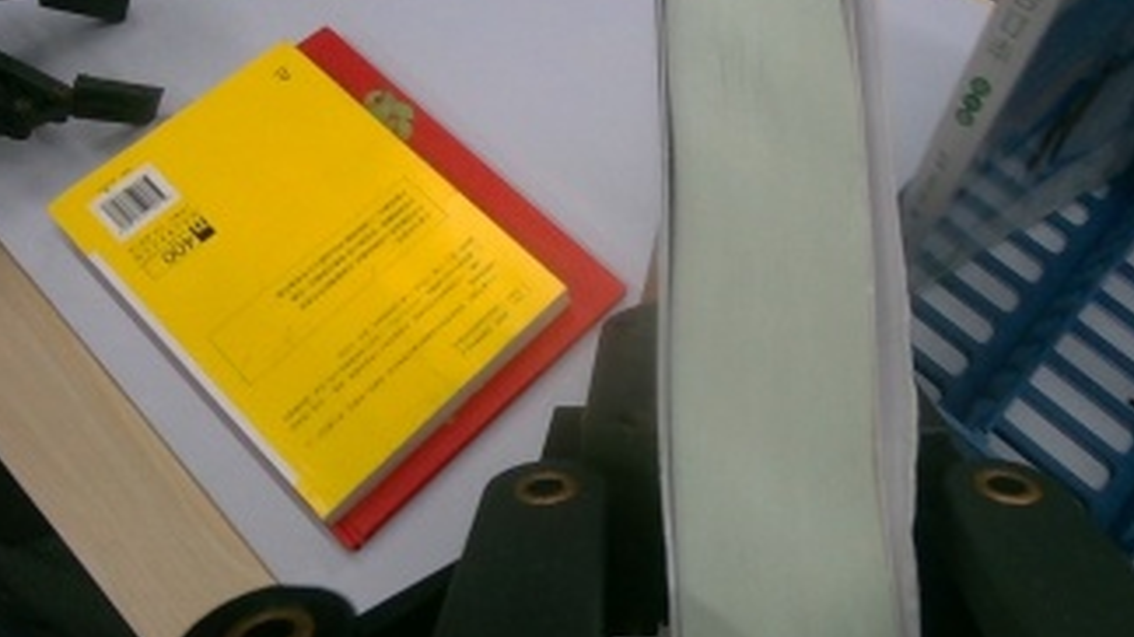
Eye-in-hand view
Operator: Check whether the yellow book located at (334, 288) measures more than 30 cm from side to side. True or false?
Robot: false
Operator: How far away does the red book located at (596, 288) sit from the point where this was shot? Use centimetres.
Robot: roughly 38.0 cm
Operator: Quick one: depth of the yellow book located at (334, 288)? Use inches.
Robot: roughly 14.0 in
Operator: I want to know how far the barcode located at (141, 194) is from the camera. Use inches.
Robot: roughly 14.7 in
